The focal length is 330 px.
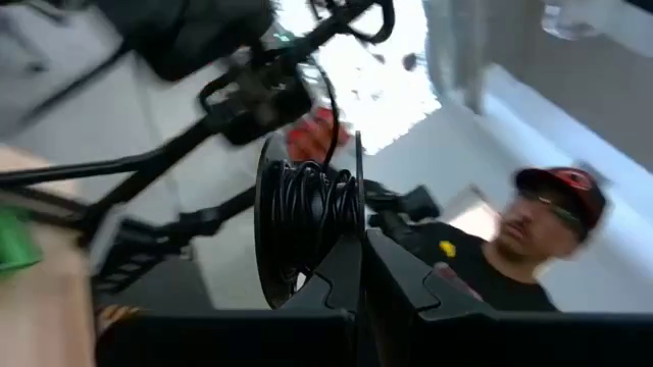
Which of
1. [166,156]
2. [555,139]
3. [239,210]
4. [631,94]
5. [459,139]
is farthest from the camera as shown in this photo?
[459,139]

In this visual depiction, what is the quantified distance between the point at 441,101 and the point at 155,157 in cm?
364.4

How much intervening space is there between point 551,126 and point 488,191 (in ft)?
2.84

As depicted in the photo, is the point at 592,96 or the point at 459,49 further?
the point at 459,49

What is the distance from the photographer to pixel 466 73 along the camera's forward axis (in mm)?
3376

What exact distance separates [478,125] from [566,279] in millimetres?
1697

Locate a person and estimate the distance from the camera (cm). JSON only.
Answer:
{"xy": [531, 245], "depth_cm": 68.7}

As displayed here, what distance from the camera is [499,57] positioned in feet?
11.14

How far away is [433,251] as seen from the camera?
722 millimetres

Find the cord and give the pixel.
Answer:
(310, 208)

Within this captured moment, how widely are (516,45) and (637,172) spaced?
5.103 ft

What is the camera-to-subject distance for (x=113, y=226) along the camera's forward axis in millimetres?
685

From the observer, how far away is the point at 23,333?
1.618 ft

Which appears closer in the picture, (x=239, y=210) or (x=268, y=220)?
(x=268, y=220)

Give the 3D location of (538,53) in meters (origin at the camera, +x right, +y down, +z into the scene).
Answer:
(1.957, -1.240, 3.055)

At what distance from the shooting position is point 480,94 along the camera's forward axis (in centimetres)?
346.6

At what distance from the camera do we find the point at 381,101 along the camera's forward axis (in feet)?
12.79

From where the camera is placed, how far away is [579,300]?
2748 millimetres

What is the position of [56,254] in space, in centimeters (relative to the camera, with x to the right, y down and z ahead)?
(-51.1, 12.8, 61.4)
